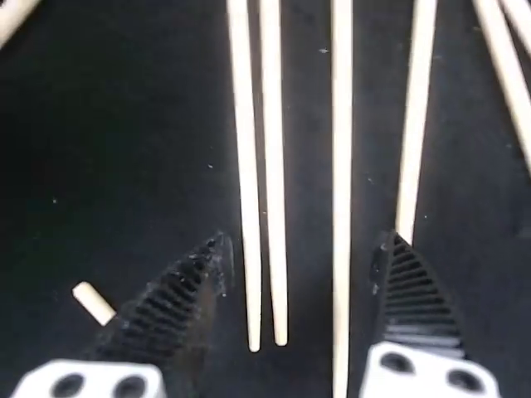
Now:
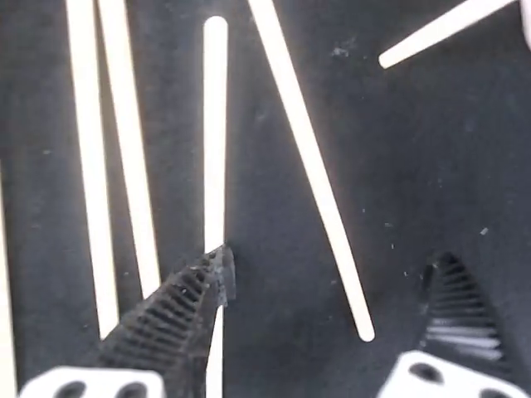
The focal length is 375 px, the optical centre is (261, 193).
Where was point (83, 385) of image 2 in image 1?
on the gripper
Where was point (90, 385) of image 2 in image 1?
on the gripper
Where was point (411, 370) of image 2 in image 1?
on the gripper
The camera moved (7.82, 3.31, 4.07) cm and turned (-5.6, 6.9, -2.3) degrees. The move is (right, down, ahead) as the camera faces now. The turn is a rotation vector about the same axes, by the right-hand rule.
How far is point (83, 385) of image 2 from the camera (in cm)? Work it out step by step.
Match in image 1: it moves with the camera, so can't triangulate
Depth ≈ 7.3 cm
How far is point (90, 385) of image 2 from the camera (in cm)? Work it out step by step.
Match in image 1: it moves with the camera, so can't triangulate
Depth ≈ 7.3 cm
